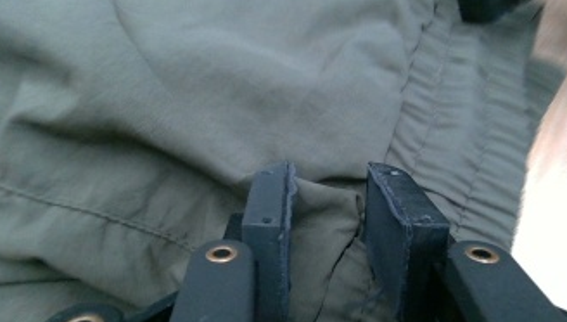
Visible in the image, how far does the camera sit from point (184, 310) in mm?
59

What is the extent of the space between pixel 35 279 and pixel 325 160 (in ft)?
0.295

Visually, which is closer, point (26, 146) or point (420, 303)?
point (420, 303)

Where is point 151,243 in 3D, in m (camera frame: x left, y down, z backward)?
(0.035, 0.022, -0.098)

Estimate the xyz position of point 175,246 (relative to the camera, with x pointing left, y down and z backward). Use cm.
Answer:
(2.8, 2.2, -9.8)

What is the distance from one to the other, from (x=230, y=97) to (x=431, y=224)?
8.3 centimetres

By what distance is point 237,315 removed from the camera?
58 mm

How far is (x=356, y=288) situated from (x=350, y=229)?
18 millimetres

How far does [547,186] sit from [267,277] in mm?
155

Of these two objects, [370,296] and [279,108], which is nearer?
[370,296]

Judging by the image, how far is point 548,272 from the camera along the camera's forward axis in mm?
145

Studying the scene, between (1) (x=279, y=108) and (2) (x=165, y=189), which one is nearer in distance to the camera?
(2) (x=165, y=189)

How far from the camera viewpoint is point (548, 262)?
0.483ft

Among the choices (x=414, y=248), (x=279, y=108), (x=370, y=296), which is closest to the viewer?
(x=414, y=248)

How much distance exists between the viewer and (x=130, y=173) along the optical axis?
0.104 metres

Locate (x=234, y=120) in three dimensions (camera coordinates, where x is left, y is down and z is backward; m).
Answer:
(0.016, -0.013, -0.123)

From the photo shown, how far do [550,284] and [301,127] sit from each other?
0.385ft

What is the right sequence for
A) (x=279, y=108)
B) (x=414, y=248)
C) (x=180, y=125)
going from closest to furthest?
(x=414, y=248) → (x=180, y=125) → (x=279, y=108)

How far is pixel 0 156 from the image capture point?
10.6 cm

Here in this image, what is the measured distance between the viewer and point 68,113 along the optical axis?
10.8 centimetres

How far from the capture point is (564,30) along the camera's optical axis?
228mm

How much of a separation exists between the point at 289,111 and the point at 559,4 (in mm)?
224

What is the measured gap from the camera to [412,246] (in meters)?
0.070
